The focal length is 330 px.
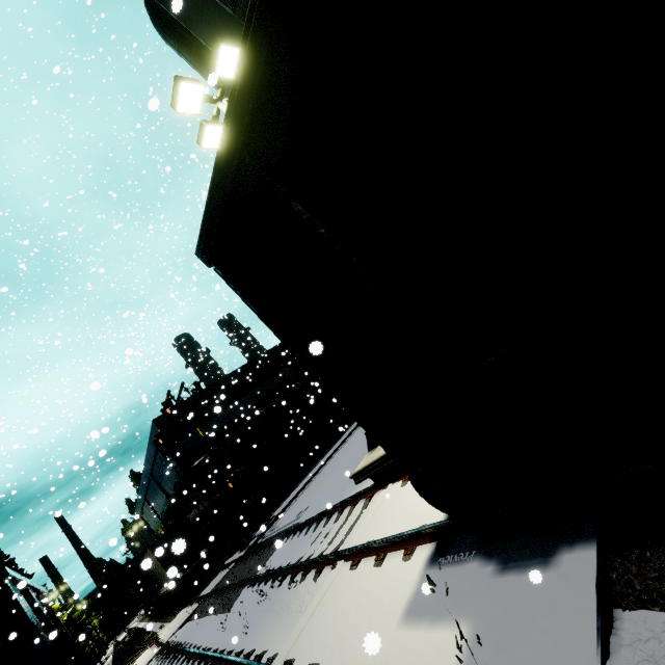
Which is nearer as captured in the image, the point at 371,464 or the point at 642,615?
the point at 642,615

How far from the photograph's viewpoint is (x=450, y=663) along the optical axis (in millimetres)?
2848

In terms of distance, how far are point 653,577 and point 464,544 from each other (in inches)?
77.7

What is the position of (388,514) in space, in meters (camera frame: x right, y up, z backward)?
(1.11, -3.65, -6.65)

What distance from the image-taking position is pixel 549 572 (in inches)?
111

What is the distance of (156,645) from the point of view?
55.1 feet

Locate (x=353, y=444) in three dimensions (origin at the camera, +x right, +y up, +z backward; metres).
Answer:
(1.39, -7.30, -21.72)

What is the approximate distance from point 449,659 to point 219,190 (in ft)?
16.3

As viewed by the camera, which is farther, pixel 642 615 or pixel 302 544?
pixel 302 544

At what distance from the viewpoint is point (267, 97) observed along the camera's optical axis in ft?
9.46

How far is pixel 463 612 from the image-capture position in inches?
125

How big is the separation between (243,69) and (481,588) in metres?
5.24

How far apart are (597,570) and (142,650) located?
90.5 ft

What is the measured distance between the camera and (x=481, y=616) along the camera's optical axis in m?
2.97

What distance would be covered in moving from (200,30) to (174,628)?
2504 centimetres

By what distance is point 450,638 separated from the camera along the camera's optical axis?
3.06 metres

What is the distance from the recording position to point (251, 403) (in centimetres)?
2919

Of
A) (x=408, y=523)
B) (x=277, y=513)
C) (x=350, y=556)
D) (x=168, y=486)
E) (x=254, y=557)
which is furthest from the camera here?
(x=168, y=486)

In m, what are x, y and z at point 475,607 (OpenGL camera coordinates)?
(1.34, -2.58, -3.12)

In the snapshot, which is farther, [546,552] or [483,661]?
[546,552]

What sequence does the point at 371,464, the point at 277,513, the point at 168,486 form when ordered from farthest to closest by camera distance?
the point at 168,486 > the point at 277,513 > the point at 371,464

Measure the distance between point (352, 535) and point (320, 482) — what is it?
42.4 feet

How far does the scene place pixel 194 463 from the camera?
23188 mm
